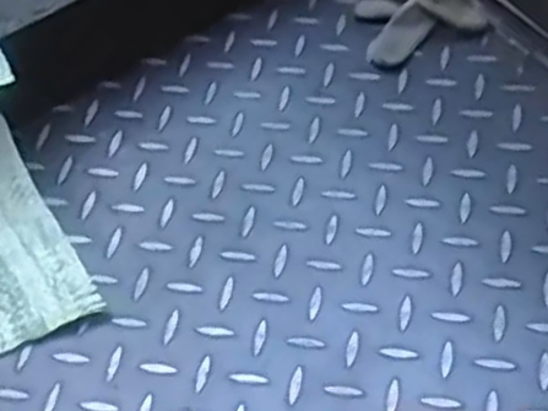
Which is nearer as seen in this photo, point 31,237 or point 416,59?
point 31,237

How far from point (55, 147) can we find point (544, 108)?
0.397m

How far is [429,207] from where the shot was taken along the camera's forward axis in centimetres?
63.6

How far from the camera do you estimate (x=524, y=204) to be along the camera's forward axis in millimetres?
632

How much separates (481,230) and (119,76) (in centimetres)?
33.5

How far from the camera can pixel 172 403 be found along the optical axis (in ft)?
1.847

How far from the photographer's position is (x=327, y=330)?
1.921 feet

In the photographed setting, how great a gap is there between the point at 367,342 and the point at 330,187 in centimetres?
13.5

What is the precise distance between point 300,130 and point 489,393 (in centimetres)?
25.9

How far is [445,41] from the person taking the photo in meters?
0.730

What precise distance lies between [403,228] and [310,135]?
0.116 metres

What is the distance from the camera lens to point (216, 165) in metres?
0.679

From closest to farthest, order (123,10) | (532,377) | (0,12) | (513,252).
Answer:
(532,377)
(513,252)
(0,12)
(123,10)

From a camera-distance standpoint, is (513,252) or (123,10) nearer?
(513,252)

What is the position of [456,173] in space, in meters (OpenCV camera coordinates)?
(0.141, -0.024, 0.655)

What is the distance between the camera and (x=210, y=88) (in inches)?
28.52

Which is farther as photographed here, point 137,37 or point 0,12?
point 137,37

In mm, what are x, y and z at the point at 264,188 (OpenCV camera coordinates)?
(-7, -13, 659)

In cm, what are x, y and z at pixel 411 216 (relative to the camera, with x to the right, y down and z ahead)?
(10.2, 0.8, 63.4)

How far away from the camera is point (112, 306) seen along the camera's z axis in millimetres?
609

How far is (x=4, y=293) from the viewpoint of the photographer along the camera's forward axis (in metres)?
0.621

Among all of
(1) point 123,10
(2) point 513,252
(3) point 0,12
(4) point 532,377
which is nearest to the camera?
(4) point 532,377

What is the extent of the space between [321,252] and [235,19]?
0.846 feet
